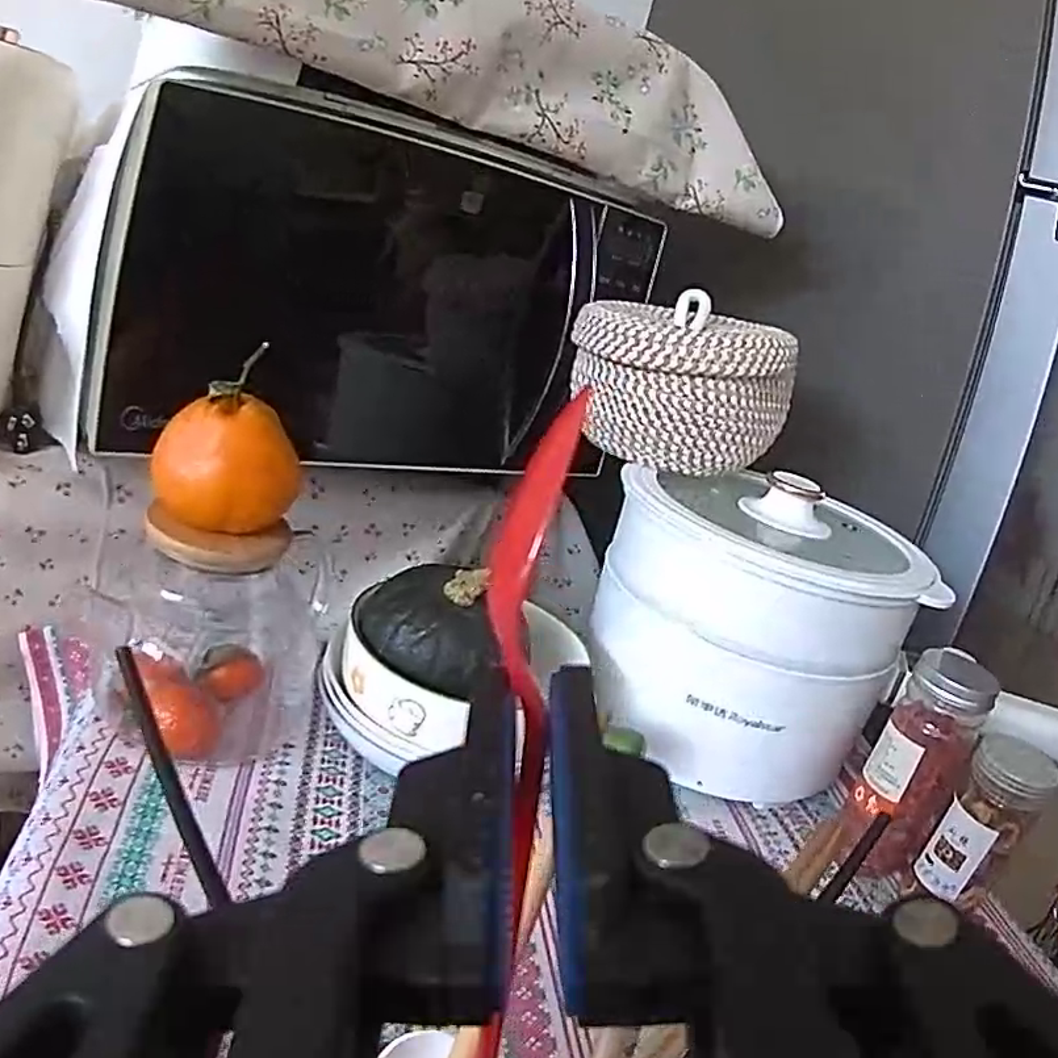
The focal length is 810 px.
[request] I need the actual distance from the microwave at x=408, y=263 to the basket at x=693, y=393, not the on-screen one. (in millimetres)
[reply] It's about 216 mm.
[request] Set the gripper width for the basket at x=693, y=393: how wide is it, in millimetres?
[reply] Roughly 156 mm.
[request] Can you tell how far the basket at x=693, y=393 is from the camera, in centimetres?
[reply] The basket at x=693, y=393 sits about 51.3 cm away.
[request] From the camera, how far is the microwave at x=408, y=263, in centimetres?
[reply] It's 54.7 cm away.
